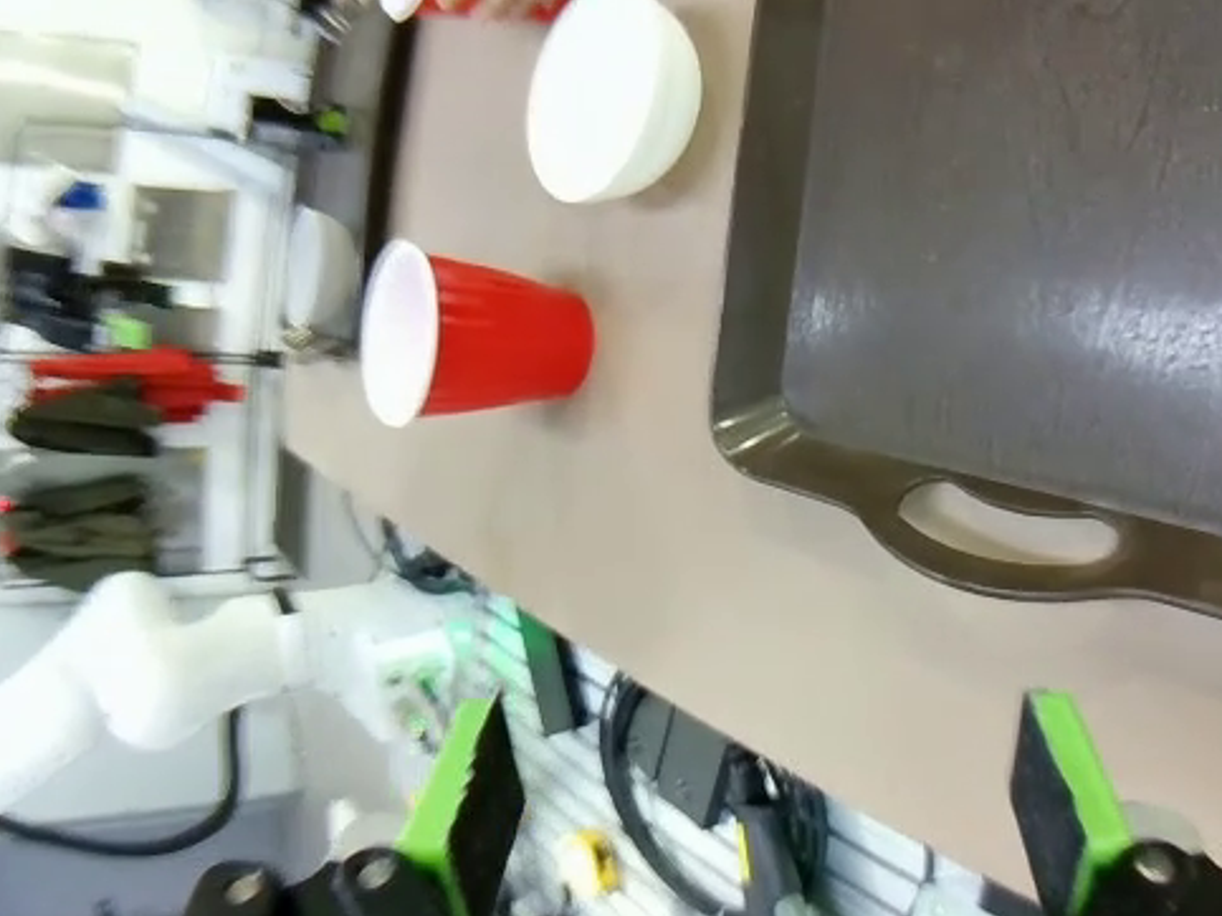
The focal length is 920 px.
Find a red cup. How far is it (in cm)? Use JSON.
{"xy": [461, 335], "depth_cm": 43.9}
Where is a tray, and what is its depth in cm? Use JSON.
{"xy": [1096, 244], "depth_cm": 28.5}
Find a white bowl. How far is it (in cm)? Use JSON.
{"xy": [618, 87], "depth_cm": 41.0}
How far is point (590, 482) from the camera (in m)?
0.51
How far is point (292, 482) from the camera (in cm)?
367.7
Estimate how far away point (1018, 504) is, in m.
0.31
